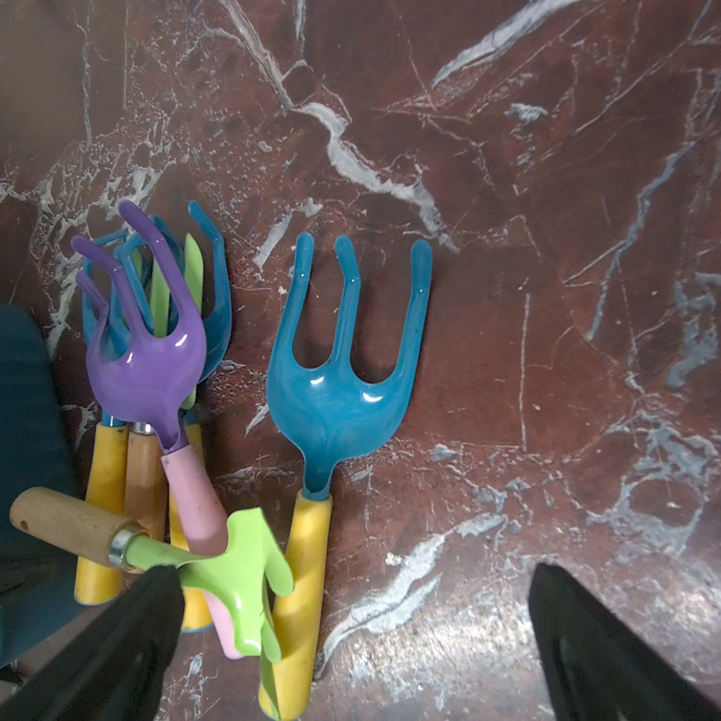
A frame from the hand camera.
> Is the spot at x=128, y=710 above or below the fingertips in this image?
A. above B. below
B.
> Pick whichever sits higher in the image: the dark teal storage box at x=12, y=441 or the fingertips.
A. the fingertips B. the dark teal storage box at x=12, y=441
B.
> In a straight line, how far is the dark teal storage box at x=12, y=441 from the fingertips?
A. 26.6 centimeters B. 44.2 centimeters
A.
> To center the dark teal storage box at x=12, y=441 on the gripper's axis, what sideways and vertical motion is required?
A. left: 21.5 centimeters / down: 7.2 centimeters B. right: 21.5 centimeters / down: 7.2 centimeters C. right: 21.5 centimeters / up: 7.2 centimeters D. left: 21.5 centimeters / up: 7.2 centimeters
A.
